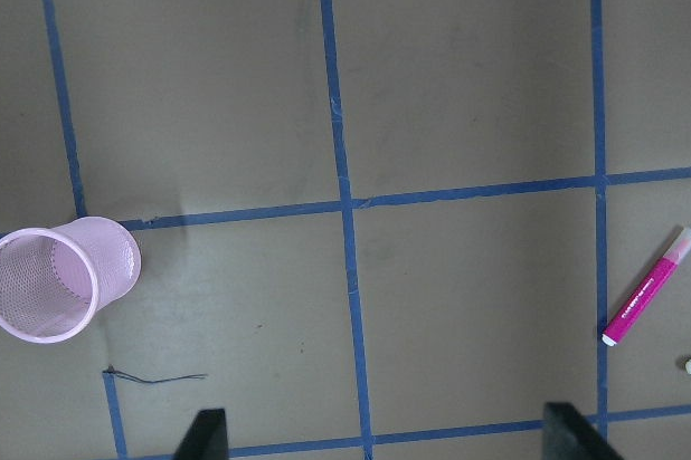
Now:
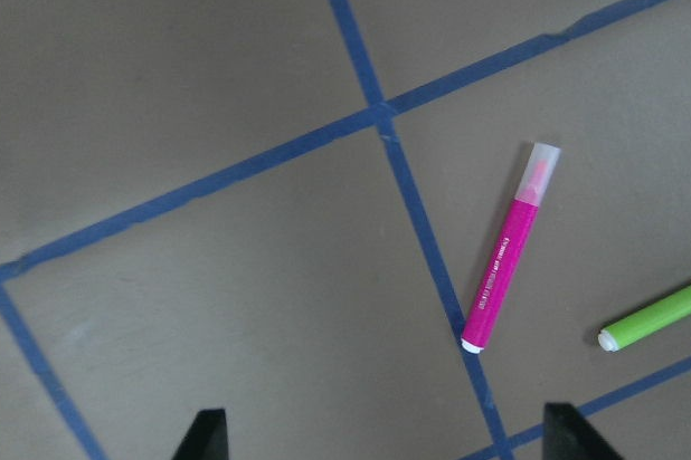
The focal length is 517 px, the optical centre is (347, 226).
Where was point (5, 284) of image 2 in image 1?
[353, 210]
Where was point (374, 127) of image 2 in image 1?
[594, 188]
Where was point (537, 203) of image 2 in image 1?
[677, 263]
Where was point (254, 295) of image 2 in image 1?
[488, 264]
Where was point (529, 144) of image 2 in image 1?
[680, 227]
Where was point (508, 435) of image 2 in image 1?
[608, 411]
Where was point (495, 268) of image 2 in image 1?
[639, 295]
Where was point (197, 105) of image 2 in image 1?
[501, 144]
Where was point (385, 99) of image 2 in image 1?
[606, 174]
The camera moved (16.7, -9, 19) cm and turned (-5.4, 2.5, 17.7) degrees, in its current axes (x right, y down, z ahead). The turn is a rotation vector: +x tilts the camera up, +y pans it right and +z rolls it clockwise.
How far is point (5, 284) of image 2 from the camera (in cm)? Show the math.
Same point in image 1: (353, 210)
Lens distortion: small
Without the rotation = (353, 210) rotated by (5.4, -2.5, -17.7) degrees = (318, 164)
Parallax in x = 318 - 5 = 313 px
Pixels from centre = 318 - 347 = -29 px
Depth = (focal length × move right - pixels from centre × move ahead) / parallax = (517 × 16.7 - (-29) × 19) / 313 = (8633.9 - (-551)) / 313 = 9184.9 / 313 = 29.3 cm
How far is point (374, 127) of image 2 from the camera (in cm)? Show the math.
Same point in image 1: (594, 188)
Lens distortion: small
Without the rotation = (594, 188) rotated by (5.4, -2.5, -17.7) degrees = (541, 70)
Parallax in x = 541 - 374 = 167 px
Pixels from centre = 541 - 347 = 194 px
Depth = (focal length × move right - pixels from centre × move ahead) / parallax = (517 × 16.7 - 194 × 19) / 167 = (8633.9 - 3686) / 167 = 4947.9 / 167 = 29.6 cm
